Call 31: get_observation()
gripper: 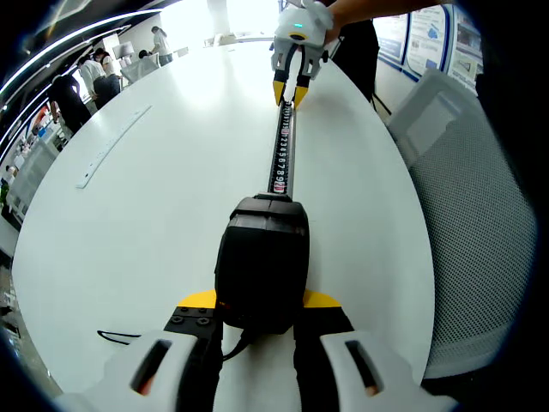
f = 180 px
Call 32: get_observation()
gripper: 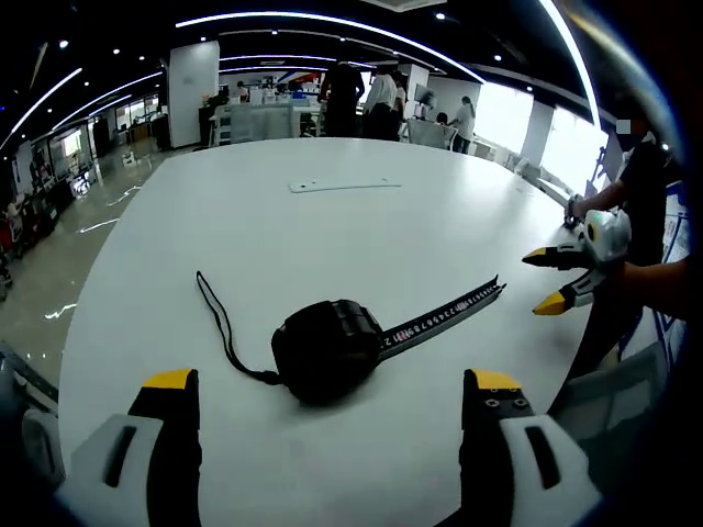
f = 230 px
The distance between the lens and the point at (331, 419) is 17cm.
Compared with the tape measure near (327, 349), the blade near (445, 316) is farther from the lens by 11cm.
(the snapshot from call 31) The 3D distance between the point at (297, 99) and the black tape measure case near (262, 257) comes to 30cm.
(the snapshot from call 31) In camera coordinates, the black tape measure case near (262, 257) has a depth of 7cm.
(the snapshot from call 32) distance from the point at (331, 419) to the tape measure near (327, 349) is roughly 8cm
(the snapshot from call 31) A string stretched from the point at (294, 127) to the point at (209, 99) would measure 22cm.
